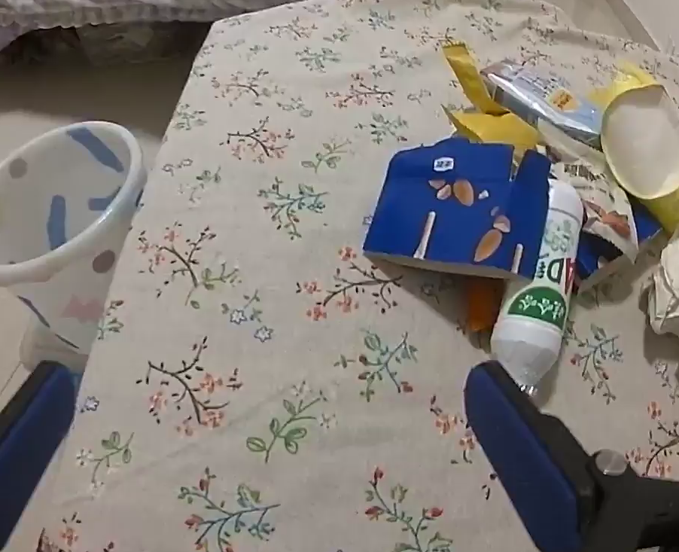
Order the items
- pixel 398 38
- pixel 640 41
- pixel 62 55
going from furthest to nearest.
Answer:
pixel 640 41 → pixel 62 55 → pixel 398 38

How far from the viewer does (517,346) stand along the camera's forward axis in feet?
0.69

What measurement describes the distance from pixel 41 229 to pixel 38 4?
0.63 m

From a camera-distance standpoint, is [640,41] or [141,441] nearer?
[141,441]

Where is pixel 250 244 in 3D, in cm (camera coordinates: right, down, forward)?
(-5.5, -1.9, 28.0)

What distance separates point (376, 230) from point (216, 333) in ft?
0.36

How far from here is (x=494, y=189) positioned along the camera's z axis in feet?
0.75

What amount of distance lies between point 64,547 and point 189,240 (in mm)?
201

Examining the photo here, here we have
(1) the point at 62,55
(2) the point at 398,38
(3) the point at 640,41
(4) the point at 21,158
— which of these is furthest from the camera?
(3) the point at 640,41

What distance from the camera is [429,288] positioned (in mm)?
266

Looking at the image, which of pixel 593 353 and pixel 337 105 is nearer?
pixel 593 353

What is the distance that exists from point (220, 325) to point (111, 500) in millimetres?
112

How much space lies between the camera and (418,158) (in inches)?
10.59

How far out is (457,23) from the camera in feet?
1.49

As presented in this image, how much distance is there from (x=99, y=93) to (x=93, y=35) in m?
0.17

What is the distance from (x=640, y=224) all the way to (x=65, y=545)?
0.39 metres

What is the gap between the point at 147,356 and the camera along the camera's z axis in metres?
0.24

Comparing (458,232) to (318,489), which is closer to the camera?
(318,489)

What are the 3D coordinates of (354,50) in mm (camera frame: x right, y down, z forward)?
(21, -223, 425)

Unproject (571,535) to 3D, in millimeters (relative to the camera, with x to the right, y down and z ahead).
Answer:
(42, 45, 64)

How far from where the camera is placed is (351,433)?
21.5 centimetres

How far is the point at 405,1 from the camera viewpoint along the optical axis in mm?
463

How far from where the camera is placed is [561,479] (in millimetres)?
71
